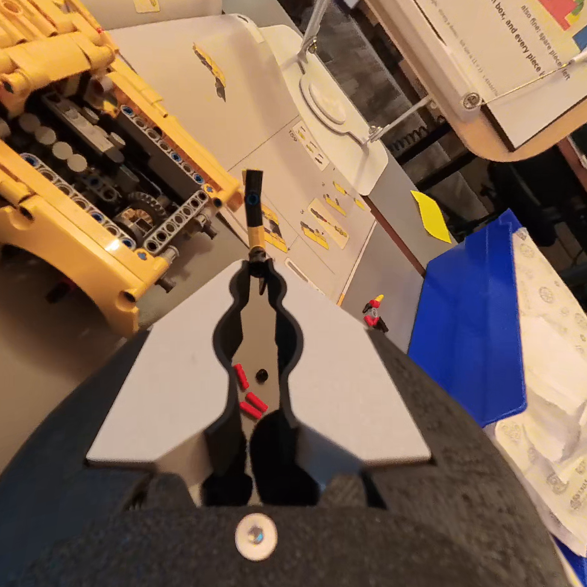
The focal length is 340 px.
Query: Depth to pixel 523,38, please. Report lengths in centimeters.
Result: Around 29.6 cm.
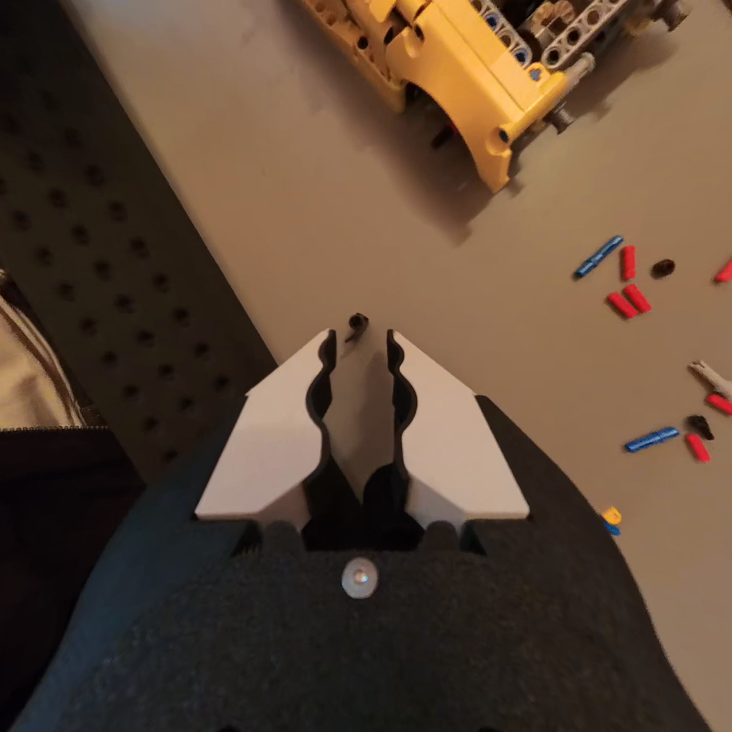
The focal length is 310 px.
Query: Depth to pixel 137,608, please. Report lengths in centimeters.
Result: Around 4.9 cm.
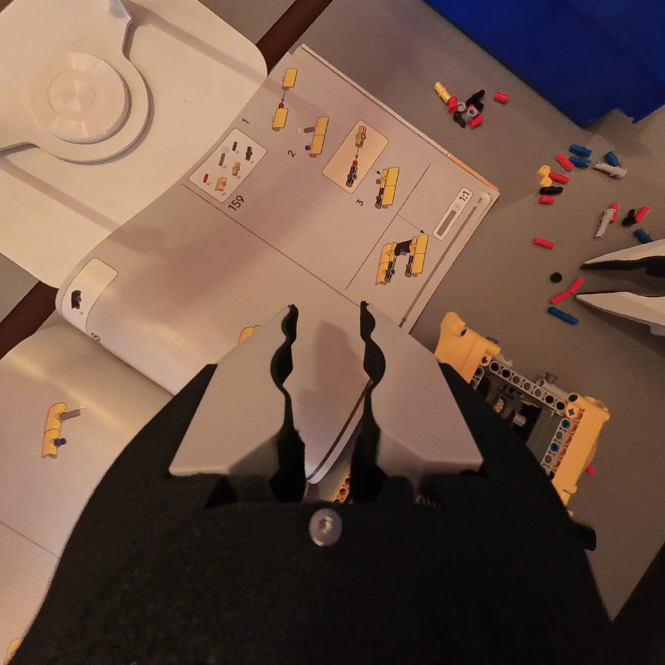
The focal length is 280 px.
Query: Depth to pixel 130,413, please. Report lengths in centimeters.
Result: Around 16.5 cm.
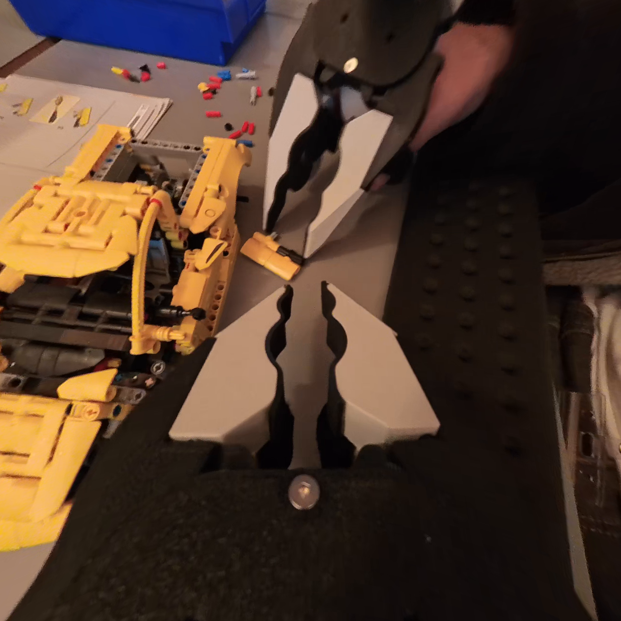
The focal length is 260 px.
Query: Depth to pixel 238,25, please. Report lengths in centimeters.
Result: Around 31.3 cm.
